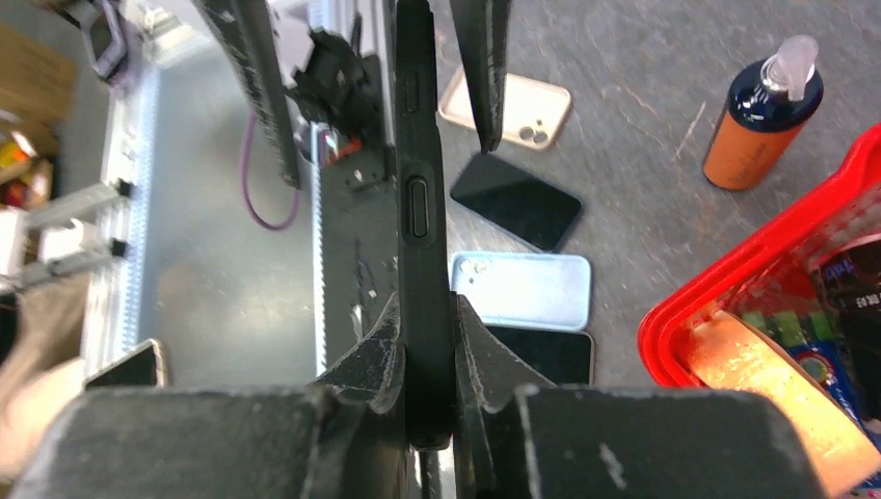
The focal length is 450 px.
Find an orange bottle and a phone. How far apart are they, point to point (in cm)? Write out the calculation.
Orange bottle: pixel (775, 93), depth ~ 29.2 cm
Phone: pixel (527, 207), depth ~ 49.4 cm
Difference across the image ~ 13.7 cm
Depth difference = 49.4 - 29.2 = 20.2 cm
Total distance = sqrt(difference across the image**2 + depth difference**2) = sqrt(13.7**2 + 20.2**2) = 24.4 cm
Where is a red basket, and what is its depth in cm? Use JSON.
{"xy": [750, 274], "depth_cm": 20.6}
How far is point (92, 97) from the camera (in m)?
2.37
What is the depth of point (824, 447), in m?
0.22
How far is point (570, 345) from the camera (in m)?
0.45
